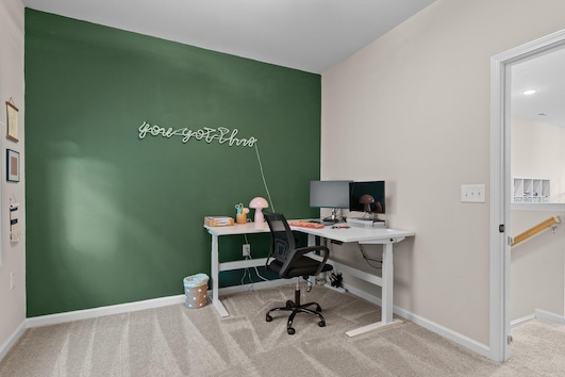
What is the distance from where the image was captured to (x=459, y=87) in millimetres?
2315

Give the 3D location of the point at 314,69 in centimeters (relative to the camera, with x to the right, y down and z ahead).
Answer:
(42, -153, 395)

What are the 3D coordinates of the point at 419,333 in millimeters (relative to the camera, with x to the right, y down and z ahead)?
(1132, 1191, 2452)

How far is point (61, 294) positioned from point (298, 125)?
9.90 ft

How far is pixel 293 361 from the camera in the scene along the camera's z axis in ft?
6.90

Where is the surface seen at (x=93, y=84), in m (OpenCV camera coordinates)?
(-1.76, -0.97, 2.96)

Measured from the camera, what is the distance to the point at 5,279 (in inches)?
91.7

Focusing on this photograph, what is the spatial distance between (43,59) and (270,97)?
2182 millimetres

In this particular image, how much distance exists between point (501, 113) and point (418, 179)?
828 millimetres

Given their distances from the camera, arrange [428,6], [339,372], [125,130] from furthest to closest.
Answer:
[125,130] > [428,6] > [339,372]

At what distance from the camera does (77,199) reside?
113 inches

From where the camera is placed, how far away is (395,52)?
290 cm

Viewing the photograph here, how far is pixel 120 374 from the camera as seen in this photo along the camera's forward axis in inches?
79.4

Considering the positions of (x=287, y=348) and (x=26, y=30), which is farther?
(x=26, y=30)

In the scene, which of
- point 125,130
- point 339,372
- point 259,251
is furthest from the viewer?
point 259,251

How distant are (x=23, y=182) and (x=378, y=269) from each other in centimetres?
338

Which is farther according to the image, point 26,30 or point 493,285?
point 26,30

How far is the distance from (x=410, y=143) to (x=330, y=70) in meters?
1.69

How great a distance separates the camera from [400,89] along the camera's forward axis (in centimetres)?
285

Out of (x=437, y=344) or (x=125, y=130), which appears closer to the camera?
(x=437, y=344)

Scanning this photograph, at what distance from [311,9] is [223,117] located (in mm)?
1459

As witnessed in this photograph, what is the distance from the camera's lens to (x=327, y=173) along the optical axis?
13.1 ft

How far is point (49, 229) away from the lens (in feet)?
9.19
